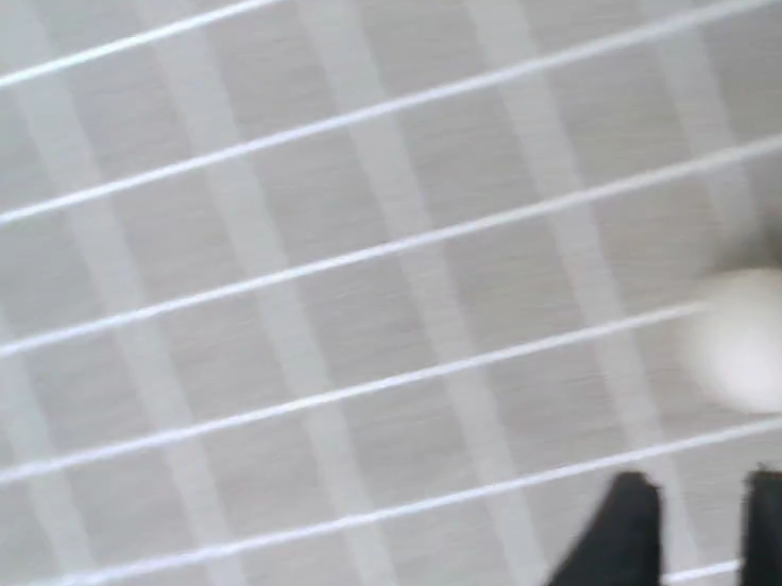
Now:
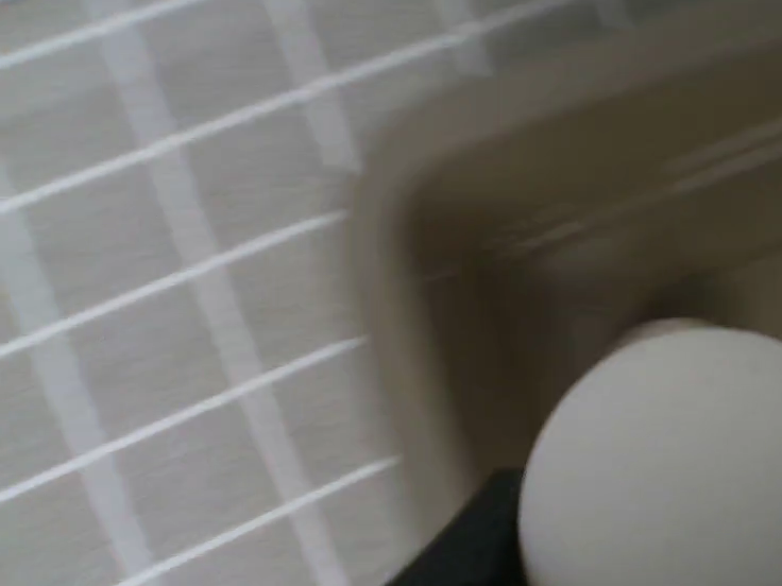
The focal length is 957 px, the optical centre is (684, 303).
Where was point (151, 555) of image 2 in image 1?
[684, 291]
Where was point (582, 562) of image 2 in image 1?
moved
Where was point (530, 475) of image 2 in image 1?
on the gripper
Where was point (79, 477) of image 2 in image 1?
[636, 198]
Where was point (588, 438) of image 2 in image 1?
moved
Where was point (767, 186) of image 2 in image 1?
out of view
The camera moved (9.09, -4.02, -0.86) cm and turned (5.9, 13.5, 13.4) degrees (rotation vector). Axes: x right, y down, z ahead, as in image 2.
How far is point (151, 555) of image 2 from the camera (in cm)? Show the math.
Same point in image 1: (684, 291)
Lens distortion: small
Corrected for the turn = (684, 291) rotated by (-5.9, -13.5, -13.4) degrees = (465, 418)
Disparity in x = 465 - 151 = 314 px
Pixels from centre = 465 - 684 = -219 px
Depth = (focal length * move right - pixels from centre * move ahead) / disparity = (957 * 9.09 - (-219) * (-0.86)) / 314 = (8699.13 - 188.34) / 314 = 8510.79 / 314 = 27.1 cm
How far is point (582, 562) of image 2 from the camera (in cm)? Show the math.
Same point in image 1: it moved, so can't triangulate
Depth ≈ 9.7 cm
